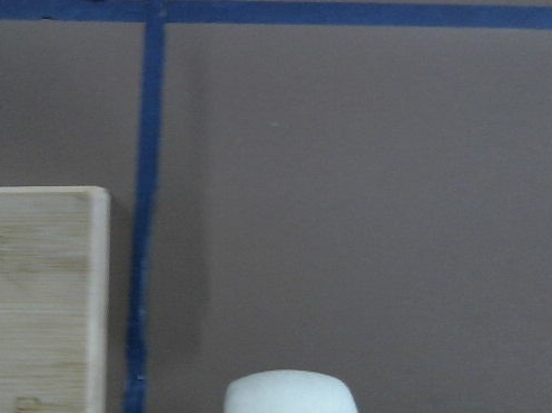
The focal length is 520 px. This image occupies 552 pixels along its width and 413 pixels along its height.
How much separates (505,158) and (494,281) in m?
0.06

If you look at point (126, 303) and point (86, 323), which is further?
point (126, 303)

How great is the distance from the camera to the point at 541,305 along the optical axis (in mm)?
242

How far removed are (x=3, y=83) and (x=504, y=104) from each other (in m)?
0.22

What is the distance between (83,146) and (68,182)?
1.8 cm

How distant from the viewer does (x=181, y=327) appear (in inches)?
9.12

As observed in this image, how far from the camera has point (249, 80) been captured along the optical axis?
229 millimetres

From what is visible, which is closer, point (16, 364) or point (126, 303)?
point (16, 364)

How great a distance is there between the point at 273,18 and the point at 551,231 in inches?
6.20

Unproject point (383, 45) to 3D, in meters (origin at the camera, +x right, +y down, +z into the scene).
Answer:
(0.048, -0.071, 0.232)

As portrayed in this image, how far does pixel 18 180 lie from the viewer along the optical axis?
0.748 feet

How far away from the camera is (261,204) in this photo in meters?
0.23

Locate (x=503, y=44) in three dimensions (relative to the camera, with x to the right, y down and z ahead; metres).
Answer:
(0.102, -0.073, 0.237)

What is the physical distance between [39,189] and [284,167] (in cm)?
10.3

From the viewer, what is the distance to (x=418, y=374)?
0.784ft

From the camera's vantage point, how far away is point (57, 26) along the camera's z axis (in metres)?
0.23

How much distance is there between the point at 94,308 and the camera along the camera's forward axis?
0.21 metres

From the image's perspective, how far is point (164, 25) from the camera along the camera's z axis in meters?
0.23

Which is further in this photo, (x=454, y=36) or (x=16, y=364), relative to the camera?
(x=454, y=36)

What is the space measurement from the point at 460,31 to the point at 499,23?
0.74 inches

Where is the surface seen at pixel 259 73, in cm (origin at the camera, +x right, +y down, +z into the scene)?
(-0.7, -5.9, 22.9)
